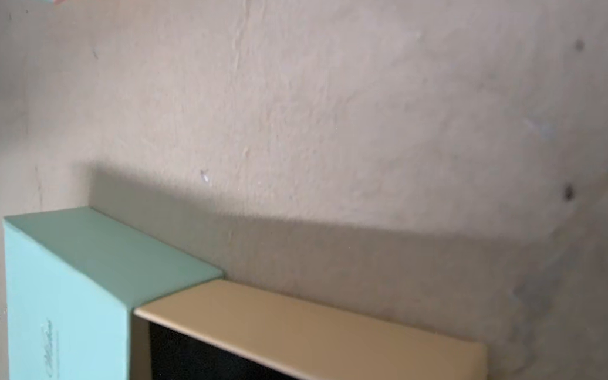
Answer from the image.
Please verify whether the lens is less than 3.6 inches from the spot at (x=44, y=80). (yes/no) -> no
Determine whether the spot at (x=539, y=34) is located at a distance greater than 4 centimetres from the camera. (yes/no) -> yes
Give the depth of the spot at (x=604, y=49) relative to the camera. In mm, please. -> 75 millimetres, roughly.
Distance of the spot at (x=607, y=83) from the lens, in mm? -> Approximately 75 millimetres.
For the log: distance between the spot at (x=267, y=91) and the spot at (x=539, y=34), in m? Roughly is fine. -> 0.06 metres
